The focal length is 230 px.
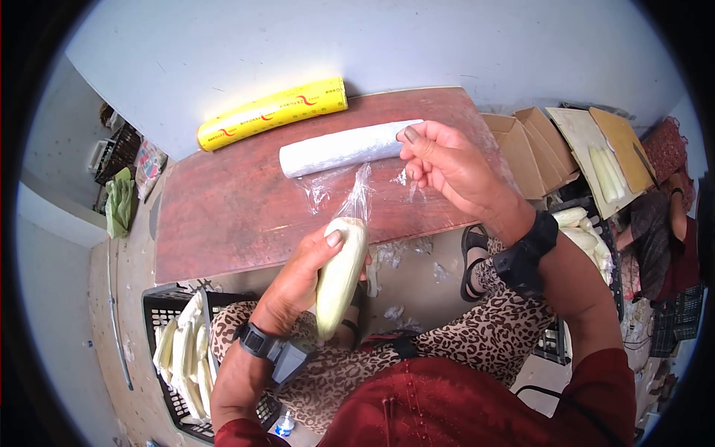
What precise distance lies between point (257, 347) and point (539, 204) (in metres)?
0.943

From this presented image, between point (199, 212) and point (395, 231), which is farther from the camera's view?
point (199, 212)

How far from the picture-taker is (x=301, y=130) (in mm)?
515

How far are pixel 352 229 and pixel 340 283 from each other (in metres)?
0.063

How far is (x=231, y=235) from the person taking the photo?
1.486 ft

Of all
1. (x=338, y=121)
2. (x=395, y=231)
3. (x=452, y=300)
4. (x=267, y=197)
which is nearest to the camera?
(x=395, y=231)

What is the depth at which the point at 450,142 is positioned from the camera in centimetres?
21.6

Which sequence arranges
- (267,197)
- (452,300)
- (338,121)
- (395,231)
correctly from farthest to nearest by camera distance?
(452,300)
(338,121)
(267,197)
(395,231)

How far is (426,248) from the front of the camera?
27.32 inches

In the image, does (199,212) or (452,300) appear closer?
(199,212)

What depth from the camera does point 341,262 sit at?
0.238 meters

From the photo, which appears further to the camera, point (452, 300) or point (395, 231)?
point (452, 300)

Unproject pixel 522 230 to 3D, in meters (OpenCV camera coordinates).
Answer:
(0.164, 0.001, 0.199)

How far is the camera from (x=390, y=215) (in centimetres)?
43.4

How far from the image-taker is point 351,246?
232 mm

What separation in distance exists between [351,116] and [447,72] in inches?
12.41

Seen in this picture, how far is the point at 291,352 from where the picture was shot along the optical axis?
23.1 cm

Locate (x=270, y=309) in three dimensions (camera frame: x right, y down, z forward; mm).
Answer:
(-111, 92, 240)

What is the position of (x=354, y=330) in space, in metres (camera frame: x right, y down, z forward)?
(-0.031, 0.277, 0.595)

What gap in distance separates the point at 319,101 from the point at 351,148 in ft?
0.520

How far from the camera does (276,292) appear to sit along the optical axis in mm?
238

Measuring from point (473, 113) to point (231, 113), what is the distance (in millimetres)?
623

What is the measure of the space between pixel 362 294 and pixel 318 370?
0.354m
